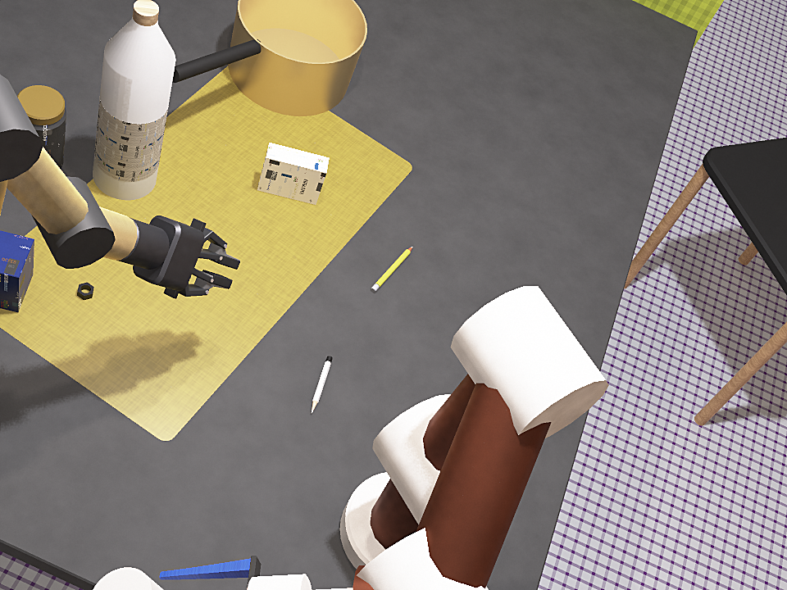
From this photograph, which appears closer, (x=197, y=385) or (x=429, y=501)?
(x=429, y=501)

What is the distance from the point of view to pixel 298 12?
185.0 centimetres

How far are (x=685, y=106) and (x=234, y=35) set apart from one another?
1810mm

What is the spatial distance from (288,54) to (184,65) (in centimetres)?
30.5

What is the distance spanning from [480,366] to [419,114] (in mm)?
829

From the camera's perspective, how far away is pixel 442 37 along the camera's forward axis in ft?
6.484

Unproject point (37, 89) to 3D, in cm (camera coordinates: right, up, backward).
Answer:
(-46.7, 26.9, -150.3)

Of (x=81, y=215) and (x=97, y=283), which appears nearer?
(x=81, y=215)

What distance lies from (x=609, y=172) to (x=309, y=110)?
1.670 ft

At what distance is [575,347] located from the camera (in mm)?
1098

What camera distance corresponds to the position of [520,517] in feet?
4.824

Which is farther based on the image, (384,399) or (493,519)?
(384,399)

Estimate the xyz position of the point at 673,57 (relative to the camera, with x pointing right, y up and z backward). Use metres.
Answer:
(0.518, 0.439, -2.121)

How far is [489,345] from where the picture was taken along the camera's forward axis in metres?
1.096

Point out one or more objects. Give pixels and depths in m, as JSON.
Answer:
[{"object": "box", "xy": [293, 174], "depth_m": 1.631}, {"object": "pot", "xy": [294, 39], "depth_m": 1.866}]

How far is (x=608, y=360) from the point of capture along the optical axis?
2595 mm

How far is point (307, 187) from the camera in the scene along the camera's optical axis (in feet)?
5.413

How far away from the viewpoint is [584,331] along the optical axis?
66.14 inches
